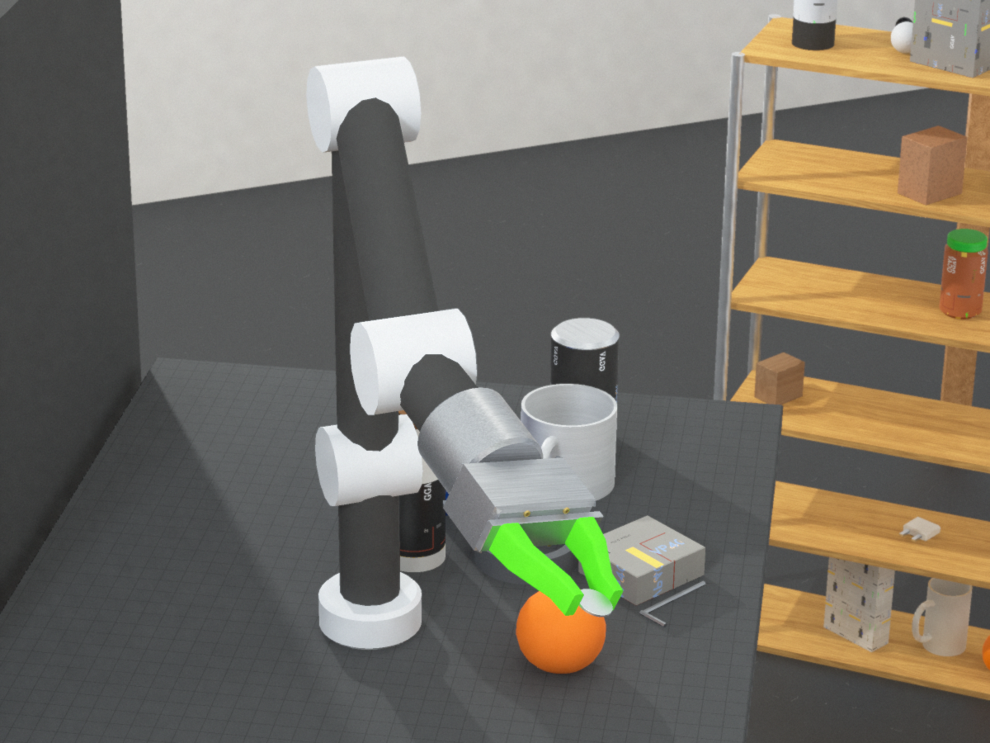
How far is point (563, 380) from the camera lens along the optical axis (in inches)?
99.95

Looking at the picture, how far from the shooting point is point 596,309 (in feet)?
16.909

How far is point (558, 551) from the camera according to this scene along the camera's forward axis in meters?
2.355

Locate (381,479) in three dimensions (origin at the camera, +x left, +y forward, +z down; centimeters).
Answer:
(9.5, 218.5, 9.0)

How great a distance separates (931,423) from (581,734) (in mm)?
1848

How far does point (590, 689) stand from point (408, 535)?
0.250 meters

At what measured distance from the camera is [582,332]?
2541 millimetres

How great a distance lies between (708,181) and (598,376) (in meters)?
3.287

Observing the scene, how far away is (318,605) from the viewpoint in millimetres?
2274

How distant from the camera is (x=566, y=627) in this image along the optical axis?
2.177m

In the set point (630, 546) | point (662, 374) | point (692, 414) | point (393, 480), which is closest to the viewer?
point (393, 480)

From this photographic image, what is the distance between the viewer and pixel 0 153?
89.43 inches

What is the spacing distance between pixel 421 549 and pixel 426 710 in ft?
0.744

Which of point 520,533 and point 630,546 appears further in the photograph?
point 630,546

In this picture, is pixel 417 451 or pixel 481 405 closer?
pixel 481 405

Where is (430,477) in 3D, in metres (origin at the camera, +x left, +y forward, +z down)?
(0.058, 2.329, 0.094)

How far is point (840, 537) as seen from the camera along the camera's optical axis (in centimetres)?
394.8

